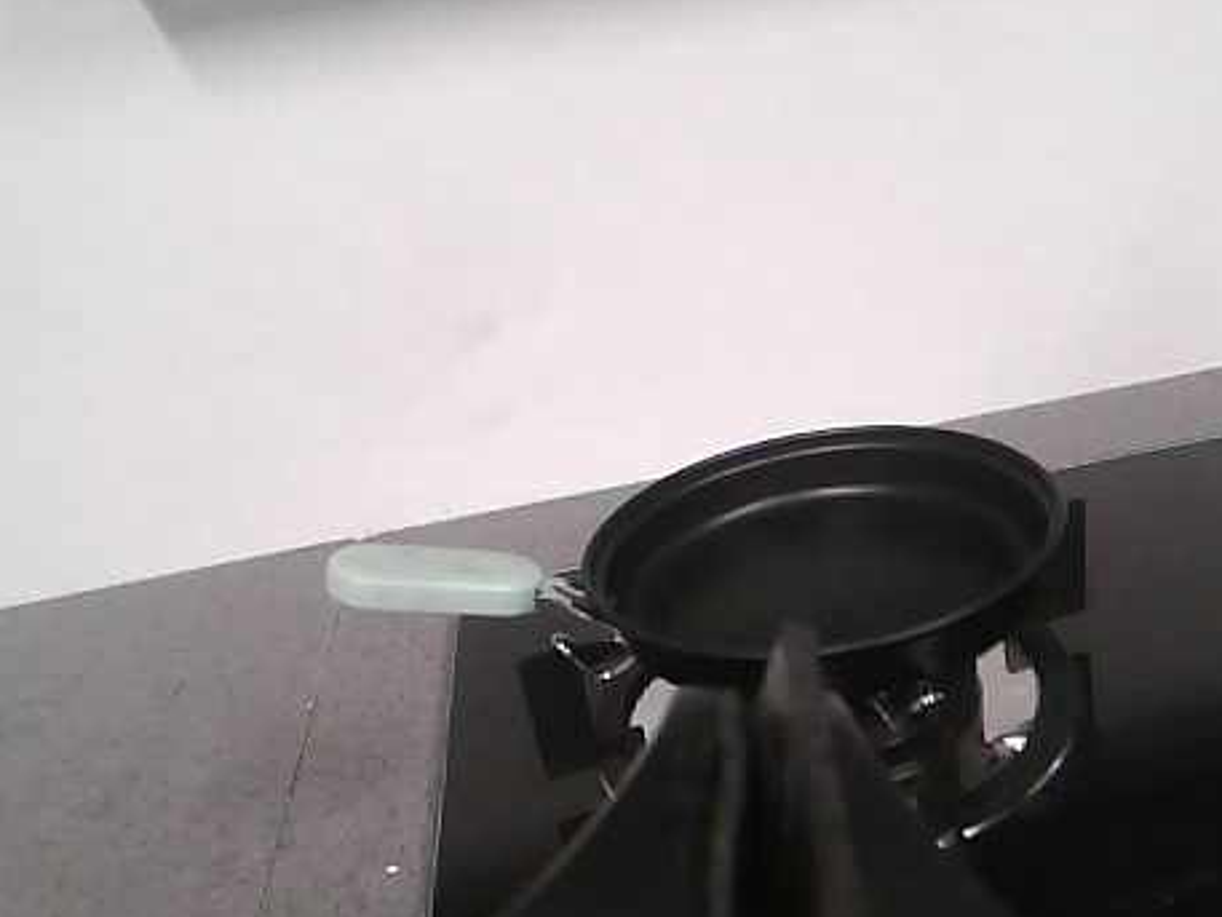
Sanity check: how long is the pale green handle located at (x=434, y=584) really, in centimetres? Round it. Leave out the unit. 7
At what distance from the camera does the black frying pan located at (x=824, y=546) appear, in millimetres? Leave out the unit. 502
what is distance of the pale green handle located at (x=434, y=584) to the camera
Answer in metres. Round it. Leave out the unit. 0.40
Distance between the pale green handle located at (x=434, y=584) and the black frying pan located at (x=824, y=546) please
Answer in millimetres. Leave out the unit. 159
